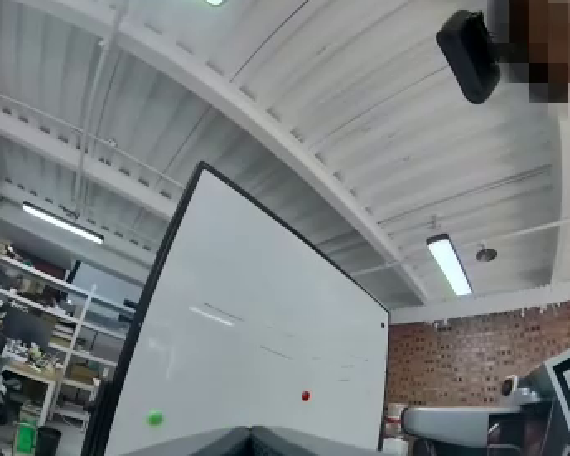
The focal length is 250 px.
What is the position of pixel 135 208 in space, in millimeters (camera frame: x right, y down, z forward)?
(-2279, -403, 3543)

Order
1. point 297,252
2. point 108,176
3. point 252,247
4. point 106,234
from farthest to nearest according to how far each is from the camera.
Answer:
point 106,234 > point 108,176 > point 297,252 > point 252,247

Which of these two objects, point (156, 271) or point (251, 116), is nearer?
point (156, 271)

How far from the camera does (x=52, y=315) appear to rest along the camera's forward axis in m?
2.79

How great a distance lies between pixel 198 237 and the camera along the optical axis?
26.38 inches

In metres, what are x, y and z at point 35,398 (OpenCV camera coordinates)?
(-3.560, 2.193, 1.955)

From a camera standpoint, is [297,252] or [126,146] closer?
[297,252]

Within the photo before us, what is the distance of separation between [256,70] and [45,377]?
3702 millimetres

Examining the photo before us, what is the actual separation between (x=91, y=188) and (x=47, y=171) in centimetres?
78.1

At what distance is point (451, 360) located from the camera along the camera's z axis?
10.574 feet

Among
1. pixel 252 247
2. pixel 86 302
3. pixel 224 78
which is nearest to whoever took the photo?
pixel 252 247

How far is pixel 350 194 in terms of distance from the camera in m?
2.75

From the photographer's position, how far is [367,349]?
1187 mm

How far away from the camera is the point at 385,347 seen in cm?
136.2

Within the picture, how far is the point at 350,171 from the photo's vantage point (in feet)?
8.46

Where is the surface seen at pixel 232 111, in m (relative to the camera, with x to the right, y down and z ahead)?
(-0.381, -0.913, 1.934)

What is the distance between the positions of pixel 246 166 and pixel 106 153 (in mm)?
1702

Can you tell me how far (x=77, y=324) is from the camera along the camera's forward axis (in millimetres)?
3009

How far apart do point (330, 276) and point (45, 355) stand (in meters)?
3.76

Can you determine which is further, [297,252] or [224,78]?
[224,78]

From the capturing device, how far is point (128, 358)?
16.30 inches

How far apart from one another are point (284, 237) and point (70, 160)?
3076 mm

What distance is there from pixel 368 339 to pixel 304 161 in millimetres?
1582
